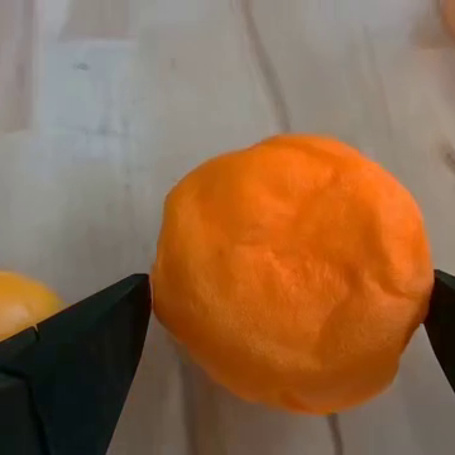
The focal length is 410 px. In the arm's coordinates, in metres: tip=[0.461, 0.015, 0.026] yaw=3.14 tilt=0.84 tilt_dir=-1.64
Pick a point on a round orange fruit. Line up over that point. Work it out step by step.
Round orange fruit: pixel (293, 271)
Going straight down, the gripper lands at: (295, 294)
Error right in the picture ≈ -0.004 m
Error up in the picture ≈ -0.002 m
Picture right, in the arm's axes = (cos(yaw), sin(yaw)) = (cos(3.14), sin(3.14)) = (-1.000, 0.002)
Picture up, in the arm's axes = (-sin(yaw), cos(yaw)) = (-0.002, -1.000)
Move = error right × picture right + error up × picture up = -0.004 × (-1.000, 0.002) + (-0.002) × (-0.002, -1.000) = (0.004, 0.002) m
New position = tip + move = (0.461, 0.015) + (0.004, 0.002) = (0.465, 0.017) m
Length of the move = √(0.004² + 0.002²) = 0.004 m
Lined up before the move (within 0.02 m)? 0.004 < 0.02, so yes
